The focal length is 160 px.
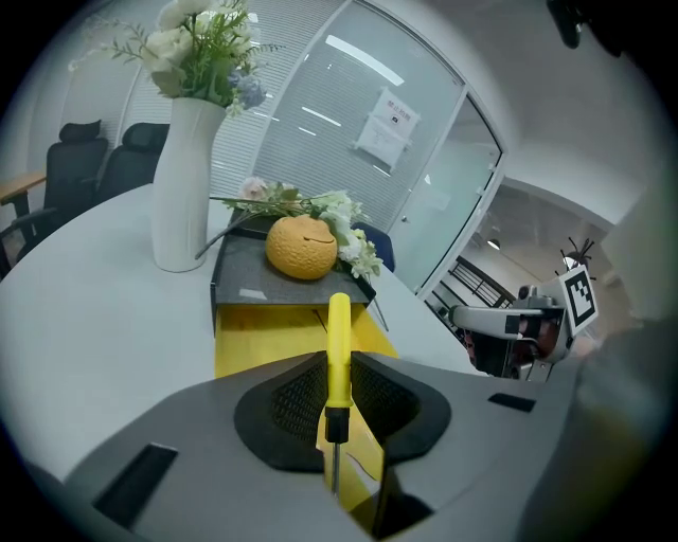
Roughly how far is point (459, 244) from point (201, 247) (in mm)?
2109

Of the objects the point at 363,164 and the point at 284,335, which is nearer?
the point at 284,335

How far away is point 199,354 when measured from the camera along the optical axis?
0.410 feet

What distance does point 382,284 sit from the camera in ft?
1.568

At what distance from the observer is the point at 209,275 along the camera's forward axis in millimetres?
212

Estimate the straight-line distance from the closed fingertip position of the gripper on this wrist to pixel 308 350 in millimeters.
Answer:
99

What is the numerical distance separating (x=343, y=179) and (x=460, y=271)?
1.763 metres

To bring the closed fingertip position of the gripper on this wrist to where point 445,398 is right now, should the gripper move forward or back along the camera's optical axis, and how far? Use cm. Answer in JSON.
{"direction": "back", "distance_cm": 7.1}

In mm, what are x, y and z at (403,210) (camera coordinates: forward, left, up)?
(1231, -539, 528)

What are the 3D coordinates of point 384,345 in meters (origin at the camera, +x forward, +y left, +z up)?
(0.201, -0.061, -0.099)

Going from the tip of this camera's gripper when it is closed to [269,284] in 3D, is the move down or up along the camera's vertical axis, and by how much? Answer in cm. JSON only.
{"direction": "up", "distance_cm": 4.1}

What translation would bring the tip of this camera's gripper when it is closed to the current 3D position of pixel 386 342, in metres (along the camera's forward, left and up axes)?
(0.090, -0.056, -0.040)

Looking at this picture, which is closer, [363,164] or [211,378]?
[211,378]

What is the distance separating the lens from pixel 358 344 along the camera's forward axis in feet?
0.759

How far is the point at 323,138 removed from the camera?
2.623ft

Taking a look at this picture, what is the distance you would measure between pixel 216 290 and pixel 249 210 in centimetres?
17.4

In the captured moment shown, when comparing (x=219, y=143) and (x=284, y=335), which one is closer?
(x=284, y=335)

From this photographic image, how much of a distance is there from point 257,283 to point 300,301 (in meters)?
0.052

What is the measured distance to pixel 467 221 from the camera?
147.9 cm

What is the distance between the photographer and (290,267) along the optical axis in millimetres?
182

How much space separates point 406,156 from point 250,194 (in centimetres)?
117.3

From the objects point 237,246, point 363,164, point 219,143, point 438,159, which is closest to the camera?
point 237,246

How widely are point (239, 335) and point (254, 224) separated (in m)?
0.180

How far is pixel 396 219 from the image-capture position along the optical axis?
1274 mm

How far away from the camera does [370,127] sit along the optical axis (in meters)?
0.806

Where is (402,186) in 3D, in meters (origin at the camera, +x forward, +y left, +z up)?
(1.111, -0.495, 0.676)

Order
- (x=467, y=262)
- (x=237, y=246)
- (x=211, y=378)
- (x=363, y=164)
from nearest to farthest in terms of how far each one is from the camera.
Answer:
(x=211, y=378)
(x=237, y=246)
(x=363, y=164)
(x=467, y=262)
